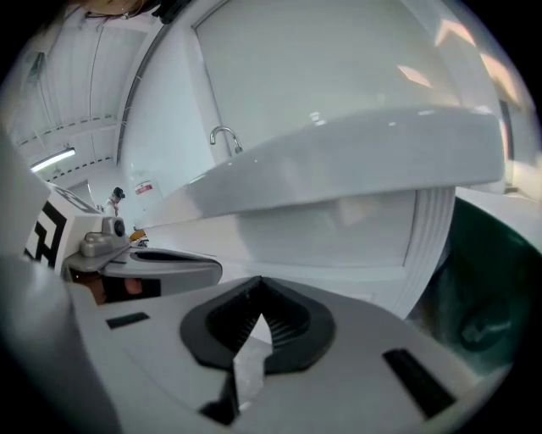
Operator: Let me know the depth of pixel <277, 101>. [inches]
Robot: 22.4 inches
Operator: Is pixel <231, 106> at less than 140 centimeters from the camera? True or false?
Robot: true
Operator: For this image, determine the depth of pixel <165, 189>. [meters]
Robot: 1.158 meters
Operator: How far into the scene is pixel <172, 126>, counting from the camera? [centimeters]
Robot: 76.4 centimeters
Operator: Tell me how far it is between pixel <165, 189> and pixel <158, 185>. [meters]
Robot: 0.166 meters
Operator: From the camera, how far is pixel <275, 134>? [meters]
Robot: 0.654 meters
